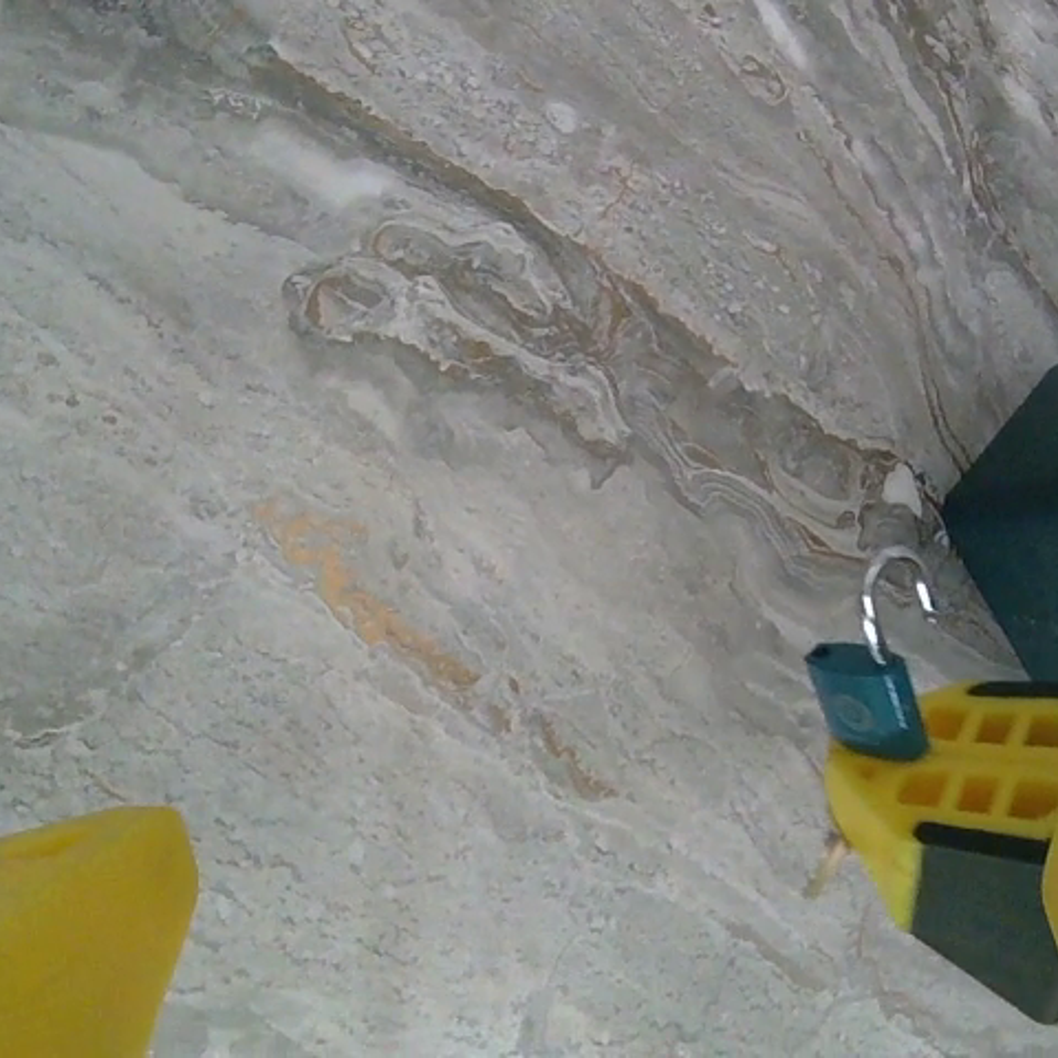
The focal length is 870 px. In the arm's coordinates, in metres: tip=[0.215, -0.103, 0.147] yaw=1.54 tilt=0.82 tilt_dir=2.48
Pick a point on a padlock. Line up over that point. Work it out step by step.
Padlock: pixel (862, 682)
Going straight down, the gripper lands at: (318, 766)
Gap right in the picture ≈ 0.097 m
Gap up in the picture ≈ 0.019 m
Picture right, in the arm's axes = (cos(yaw), sin(yaw)) = (cos(1.54), sin(1.54)) = (0.031, 1.000)
Picture up, in the arm's axes = (-sin(yaw), cos(yaw)) = (-1.000, 0.031)
Move = gap right * picture right + gap up * picture up = 0.097 * (0.031, 1.000) + 0.019 * (-1.000, 0.031) = (-0.016, 0.098) m
Target = tip + move = (0.215, -0.103) + (-0.016, 0.098) = (0.199, -0.005) m
Length of the move = sqrt((-0.016)^2 + 0.098^2) = 0.099 m
Lined up already (within 0.02 m)? 0.099 >= 0.02, so no
